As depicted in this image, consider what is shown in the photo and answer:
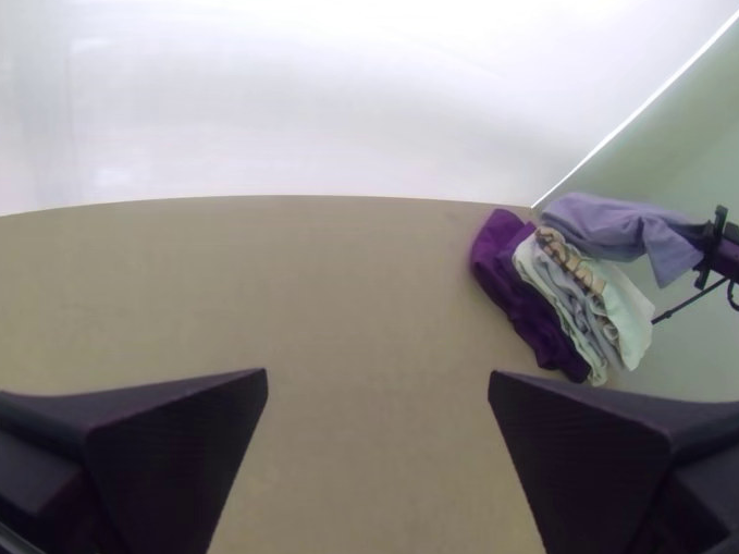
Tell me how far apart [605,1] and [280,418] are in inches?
33.68

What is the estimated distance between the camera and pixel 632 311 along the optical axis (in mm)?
543

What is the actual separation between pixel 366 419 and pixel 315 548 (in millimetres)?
161

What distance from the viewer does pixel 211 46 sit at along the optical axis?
0.378 metres

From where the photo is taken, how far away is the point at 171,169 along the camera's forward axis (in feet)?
1.722

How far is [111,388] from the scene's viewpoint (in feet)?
0.984

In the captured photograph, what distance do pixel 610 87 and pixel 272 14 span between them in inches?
30.94

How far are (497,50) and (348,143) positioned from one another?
31.5 centimetres

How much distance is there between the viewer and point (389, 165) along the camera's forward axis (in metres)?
0.739

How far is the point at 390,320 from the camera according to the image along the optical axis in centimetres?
50.1

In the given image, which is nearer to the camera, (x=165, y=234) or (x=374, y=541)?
(x=374, y=541)

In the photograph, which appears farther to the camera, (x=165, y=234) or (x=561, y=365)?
(x=561, y=365)

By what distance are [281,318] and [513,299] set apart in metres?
0.377

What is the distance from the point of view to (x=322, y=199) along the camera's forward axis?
0.559 m

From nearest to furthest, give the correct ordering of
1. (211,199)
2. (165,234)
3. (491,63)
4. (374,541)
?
(374,541) → (165,234) → (211,199) → (491,63)

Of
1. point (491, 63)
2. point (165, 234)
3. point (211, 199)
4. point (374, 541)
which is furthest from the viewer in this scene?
point (491, 63)

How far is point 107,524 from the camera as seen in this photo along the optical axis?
0.126 feet

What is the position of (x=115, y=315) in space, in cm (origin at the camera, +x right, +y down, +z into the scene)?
(-27.4, 4.0, 33.8)

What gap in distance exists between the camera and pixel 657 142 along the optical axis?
3.317 feet

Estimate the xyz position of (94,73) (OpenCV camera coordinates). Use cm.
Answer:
(-34.5, -25.6, 32.3)

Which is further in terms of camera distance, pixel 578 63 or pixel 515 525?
pixel 578 63

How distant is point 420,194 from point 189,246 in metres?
0.582

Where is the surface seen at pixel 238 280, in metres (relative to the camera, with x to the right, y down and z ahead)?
(-0.156, 0.003, 0.430)
